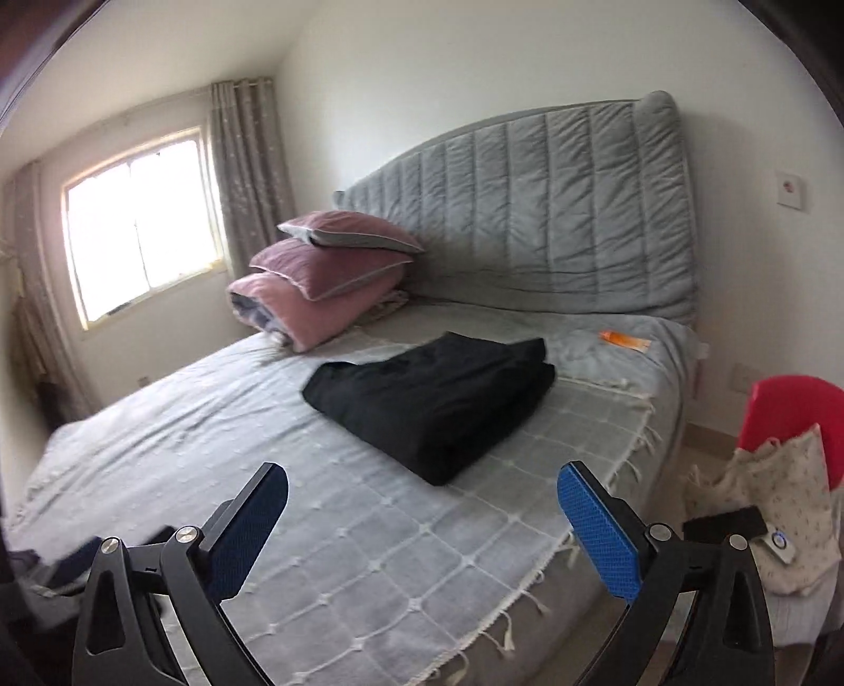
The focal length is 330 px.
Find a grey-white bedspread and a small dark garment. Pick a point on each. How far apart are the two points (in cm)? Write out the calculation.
Grey-white bedspread: at (379, 575), depth ~ 29.1 cm
Small dark garment: at (435, 406), depth ~ 42.8 cm
Offset across the image ~ 17.9 cm
Depth offset = 42.8 - 29.1 = 13.7 cm
Straight-line distance = sqrt(offset across the image**2 + depth offset**2) = sqrt(17.9**2 + 13.7**2) = 22.5 cm
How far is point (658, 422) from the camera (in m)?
0.409
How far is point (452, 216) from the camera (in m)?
1.041
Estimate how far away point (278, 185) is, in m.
2.254
